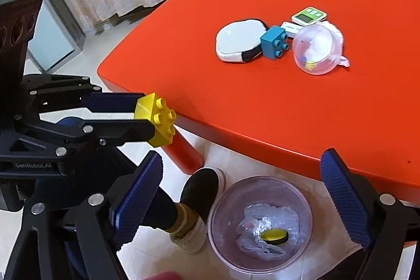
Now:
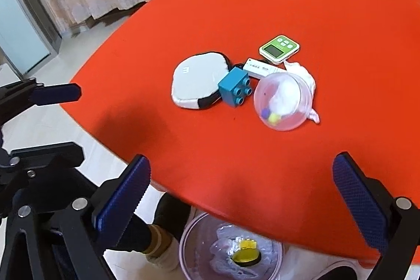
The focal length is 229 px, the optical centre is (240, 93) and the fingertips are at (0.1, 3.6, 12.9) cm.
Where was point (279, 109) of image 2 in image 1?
[314, 56]
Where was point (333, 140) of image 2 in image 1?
[361, 83]
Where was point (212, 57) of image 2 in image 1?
[251, 22]
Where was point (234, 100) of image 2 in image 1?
[274, 52]
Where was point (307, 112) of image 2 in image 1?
[338, 59]
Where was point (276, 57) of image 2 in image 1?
[307, 22]
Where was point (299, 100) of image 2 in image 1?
[331, 49]
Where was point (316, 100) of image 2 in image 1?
[345, 53]
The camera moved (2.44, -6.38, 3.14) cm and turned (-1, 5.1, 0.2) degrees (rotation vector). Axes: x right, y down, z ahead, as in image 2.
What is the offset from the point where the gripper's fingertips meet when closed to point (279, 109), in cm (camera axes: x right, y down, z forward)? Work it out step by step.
In image 1: (314, 56)
Lens distortion: small
Corrected for the turn = (314, 56) rotated by (1, -5.1, -0.2) degrees = (292, 53)
Shift in y = 53 - 109 = -56 px
Pixels from centre = 53 - 93 = -40 px
Depth = (focal length × move down - pixels from centre × move ahead) / shift = (229 × (-6.38) - (-40) × 3.14) / (-56) = (-1461.02 - (-125.6)) / (-56) = -1335.42 / (-56) = 23.8 cm
Right of the camera ≈ 4.2 cm
Down from the camera ≈ 1.7 cm
From the fingertips = (right, down, depth) - fingertips = (4.2, 1.7, 23.8) - (0.1, 3.6, 12.9) = (4.1, -1.9, 10.9) cm
Would the fingertips close on that exact spot? no
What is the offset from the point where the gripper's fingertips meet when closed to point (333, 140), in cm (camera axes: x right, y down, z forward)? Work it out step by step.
In image 1: (361, 83)
Lens distortion: too large to triangulate
Depth by eye ≈ 21.4 cm
Right of the camera ≈ 9.5 cm
Down from the camera ≈ 4.8 cm
From the fingertips = (right, down, depth) - fingertips = (9.5, 4.8, 21.4) - (0.1, 3.6, 12.9) = (9.4, 1.2, 8.5) cm
Would the fingertips close on that exact spot? no
